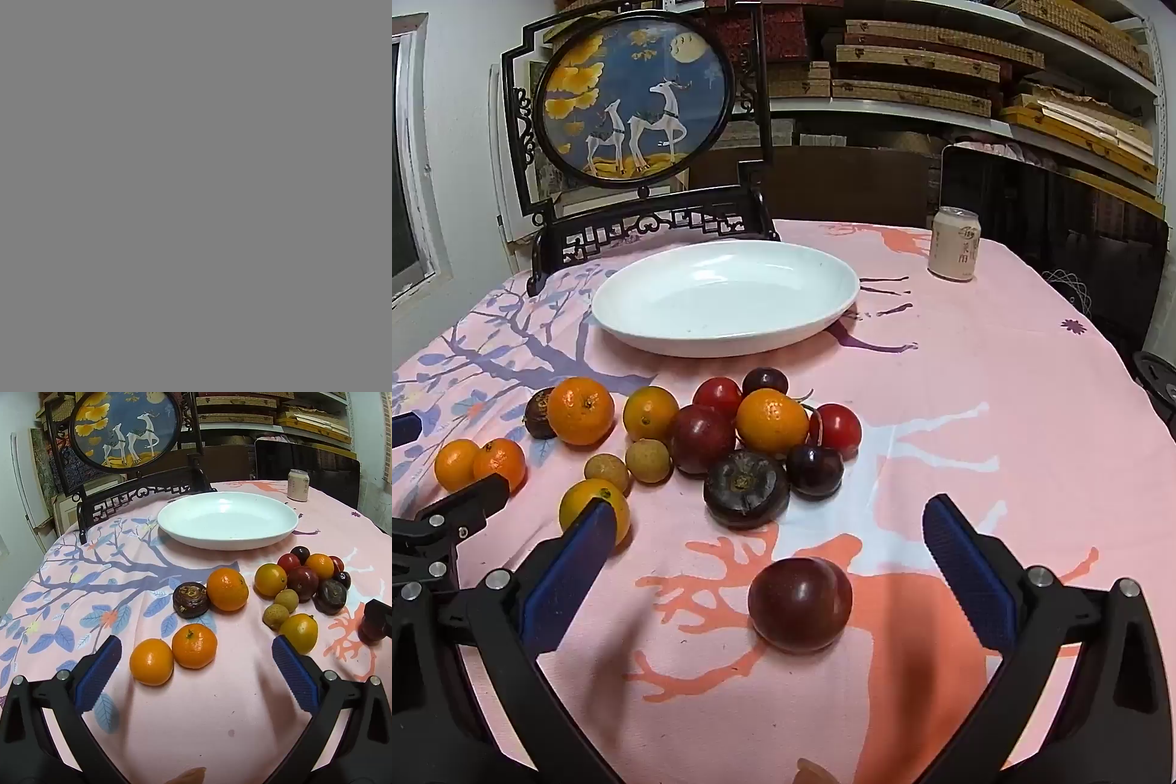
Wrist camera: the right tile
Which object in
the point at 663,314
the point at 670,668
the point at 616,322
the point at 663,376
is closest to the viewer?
the point at 670,668

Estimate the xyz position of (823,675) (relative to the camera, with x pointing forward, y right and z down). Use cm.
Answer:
(11.5, 1.7, 11.2)

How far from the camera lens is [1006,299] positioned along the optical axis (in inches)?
15.07

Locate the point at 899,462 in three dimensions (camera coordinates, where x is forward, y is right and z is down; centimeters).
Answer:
(20.4, 6.6, 4.0)

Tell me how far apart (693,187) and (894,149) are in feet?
2.30

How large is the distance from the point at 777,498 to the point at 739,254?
34.8 cm

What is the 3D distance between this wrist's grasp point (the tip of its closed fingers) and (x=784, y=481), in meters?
0.04

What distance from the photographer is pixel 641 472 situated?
18.7 centimetres

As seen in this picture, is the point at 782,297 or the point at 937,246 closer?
the point at 782,297

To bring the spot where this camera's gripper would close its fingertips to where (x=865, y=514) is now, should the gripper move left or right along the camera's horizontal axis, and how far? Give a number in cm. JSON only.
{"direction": "right", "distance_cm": 4.5}

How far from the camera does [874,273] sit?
17.03 inches

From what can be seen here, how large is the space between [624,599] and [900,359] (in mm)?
252

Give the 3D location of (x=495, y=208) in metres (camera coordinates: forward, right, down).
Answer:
(0.964, -1.096, -0.712)

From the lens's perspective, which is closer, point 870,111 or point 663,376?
point 663,376

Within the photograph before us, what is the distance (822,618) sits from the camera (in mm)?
114

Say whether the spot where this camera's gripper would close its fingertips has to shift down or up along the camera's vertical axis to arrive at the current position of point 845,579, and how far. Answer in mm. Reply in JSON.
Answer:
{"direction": "down", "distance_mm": 35}

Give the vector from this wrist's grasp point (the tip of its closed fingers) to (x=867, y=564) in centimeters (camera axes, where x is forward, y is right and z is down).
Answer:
(2.7, 4.3, 4.3)

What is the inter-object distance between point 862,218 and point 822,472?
1.14m

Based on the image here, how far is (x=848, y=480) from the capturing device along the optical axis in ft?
0.65

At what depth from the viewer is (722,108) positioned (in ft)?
1.41

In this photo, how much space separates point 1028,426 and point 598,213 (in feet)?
1.98

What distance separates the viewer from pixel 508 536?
0.16 metres

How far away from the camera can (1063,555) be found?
141mm

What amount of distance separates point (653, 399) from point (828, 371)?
5.21 inches

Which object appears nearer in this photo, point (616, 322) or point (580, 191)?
point (616, 322)

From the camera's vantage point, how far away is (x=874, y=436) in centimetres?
22.1

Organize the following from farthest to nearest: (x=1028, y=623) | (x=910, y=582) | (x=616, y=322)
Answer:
(x=616, y=322)
(x=910, y=582)
(x=1028, y=623)
